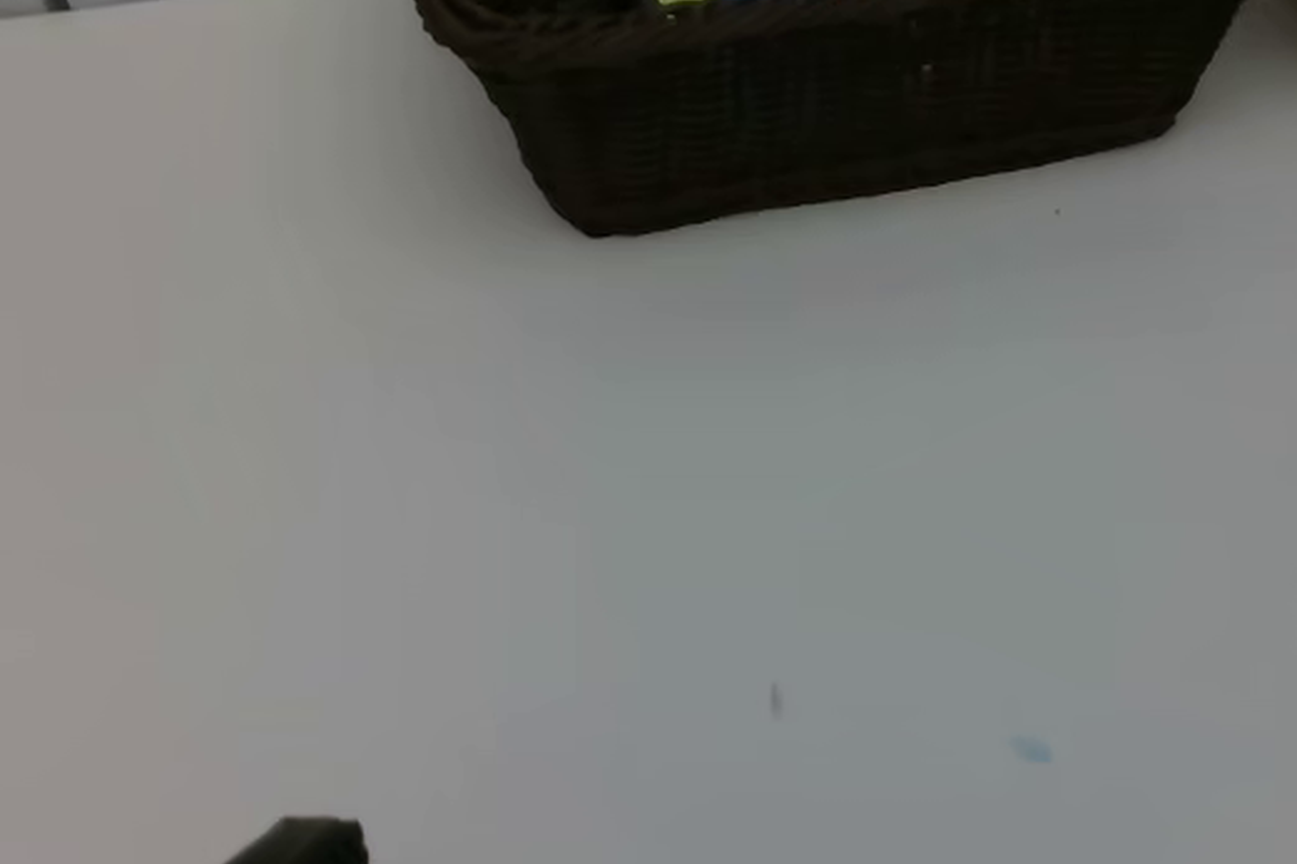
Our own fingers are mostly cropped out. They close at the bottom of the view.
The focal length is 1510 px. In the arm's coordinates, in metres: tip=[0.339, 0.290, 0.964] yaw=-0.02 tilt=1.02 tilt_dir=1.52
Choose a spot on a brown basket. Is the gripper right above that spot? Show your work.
Brown basket: at (1004, 58)
Spot straight below the gripper: below the picture
Error right in the picture ≈ 0.073 m
Error up in the picture ≈ 0.353 m
Picture right, in the arm's axes = (cos(yaw), sin(yaw)) = (cos(-0.02), sin(-0.02)) = (1.000, -0.020)
Picture up, in the arm's axes = (-sin(yaw), cos(yaw)) = (0.020, 1.000)
Move = error right × picture right + error up × picture up = 0.073 × (1.000, -0.020) + 0.353 × (0.020, 1.000) = (0.080, 0.352) m
Target = tip + move = (0.339, 0.290) + (0.080, 0.352) = (0.419, 0.642) m
Distance to move = √(0.080² + 0.352²) = 0.361 m
Lined up (within 0.02 m)? 0.361 ≥ 0.02, so no
